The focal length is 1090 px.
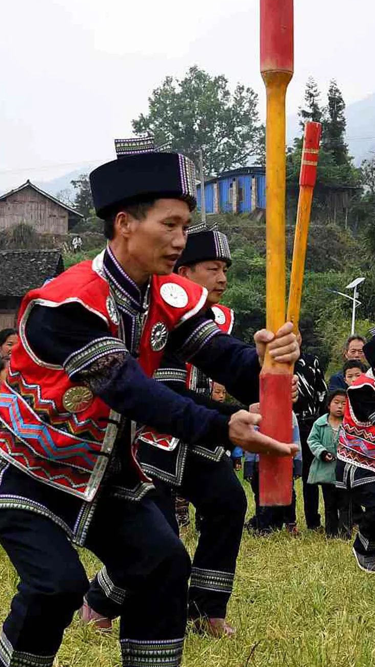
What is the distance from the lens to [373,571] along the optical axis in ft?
22.4

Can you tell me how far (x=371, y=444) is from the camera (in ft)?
22.6

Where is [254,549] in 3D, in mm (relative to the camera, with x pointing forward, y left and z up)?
(8216, -504, -1629)

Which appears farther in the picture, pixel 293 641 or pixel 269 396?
pixel 293 641

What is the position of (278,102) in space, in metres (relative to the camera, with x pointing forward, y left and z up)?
(3.04, -0.26, 0.65)

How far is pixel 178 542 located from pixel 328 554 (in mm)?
4559

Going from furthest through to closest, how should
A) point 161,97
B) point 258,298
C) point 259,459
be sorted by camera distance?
point 161,97 > point 258,298 > point 259,459

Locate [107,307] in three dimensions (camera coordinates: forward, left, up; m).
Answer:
(3.25, 0.24, 0.08)

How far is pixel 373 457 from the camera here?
6.86 meters

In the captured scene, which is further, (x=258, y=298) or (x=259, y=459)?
(x=258, y=298)

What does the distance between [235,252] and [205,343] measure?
1606 inches

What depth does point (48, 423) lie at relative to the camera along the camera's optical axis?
10.7 feet

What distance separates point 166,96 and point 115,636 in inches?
2714

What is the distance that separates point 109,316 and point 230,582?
2227mm

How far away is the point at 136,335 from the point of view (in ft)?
11.1

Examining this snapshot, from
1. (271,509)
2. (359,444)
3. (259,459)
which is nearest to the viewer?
(259,459)

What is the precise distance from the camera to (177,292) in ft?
11.9

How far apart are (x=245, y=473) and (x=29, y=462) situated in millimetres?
9360

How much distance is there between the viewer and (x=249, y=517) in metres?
11.4

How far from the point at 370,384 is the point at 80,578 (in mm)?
3937

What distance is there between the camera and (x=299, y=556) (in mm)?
7473

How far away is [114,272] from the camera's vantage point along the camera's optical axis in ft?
11.0

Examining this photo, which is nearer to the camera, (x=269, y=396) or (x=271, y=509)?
(x=269, y=396)
